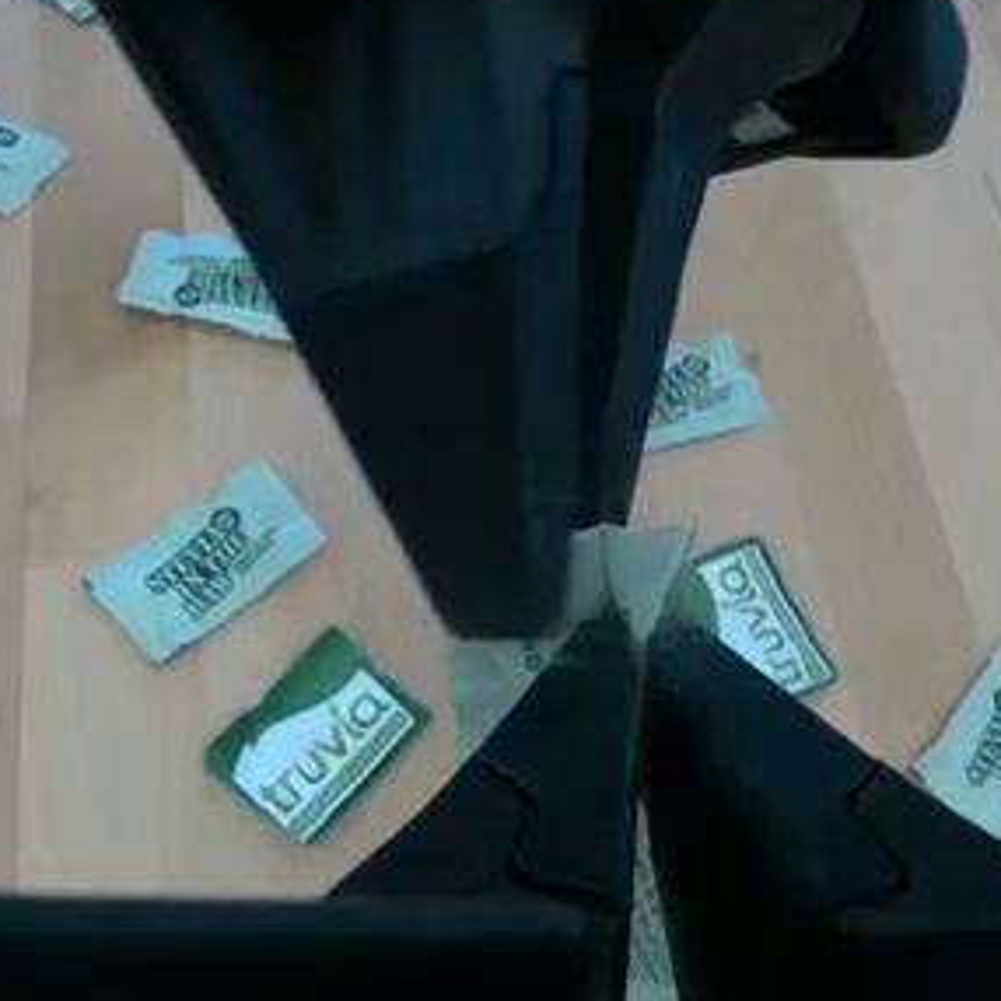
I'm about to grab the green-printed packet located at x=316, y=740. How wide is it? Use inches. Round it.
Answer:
2
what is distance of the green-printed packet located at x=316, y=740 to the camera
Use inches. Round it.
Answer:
12
